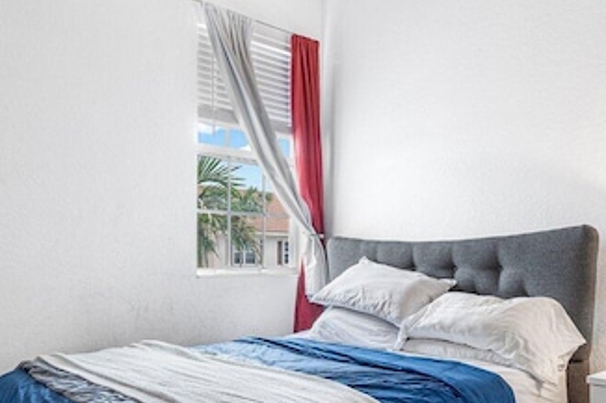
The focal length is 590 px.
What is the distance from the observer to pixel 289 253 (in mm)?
4222

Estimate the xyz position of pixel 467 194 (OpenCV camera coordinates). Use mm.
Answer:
(950, -39, 3411)

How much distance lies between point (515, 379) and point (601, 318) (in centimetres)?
78

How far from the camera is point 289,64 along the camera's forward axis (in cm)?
420

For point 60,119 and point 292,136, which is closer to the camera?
point 60,119

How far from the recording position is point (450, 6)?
11.7ft

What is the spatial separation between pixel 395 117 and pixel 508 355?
1916mm

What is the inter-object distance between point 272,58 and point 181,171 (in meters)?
1.10

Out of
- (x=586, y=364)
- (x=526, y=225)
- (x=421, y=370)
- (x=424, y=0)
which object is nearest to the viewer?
(x=421, y=370)

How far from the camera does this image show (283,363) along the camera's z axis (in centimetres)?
241

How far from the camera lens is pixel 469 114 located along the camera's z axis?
3.44 metres

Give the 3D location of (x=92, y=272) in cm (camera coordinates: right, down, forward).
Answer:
(-114, 39, 320)

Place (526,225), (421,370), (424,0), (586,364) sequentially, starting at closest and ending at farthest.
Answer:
1. (421,370)
2. (586,364)
3. (526,225)
4. (424,0)

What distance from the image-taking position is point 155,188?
11.4ft

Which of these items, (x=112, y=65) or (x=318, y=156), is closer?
(x=112, y=65)

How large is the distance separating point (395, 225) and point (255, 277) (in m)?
0.97

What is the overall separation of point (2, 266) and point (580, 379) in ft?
9.11

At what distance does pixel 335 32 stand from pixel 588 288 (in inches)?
100

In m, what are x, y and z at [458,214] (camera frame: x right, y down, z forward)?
(0.91, 0.08, 3.45)

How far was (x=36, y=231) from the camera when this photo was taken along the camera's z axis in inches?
119

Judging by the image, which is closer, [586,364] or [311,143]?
[586,364]

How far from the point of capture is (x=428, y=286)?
119 inches

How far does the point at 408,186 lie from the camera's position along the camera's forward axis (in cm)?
376
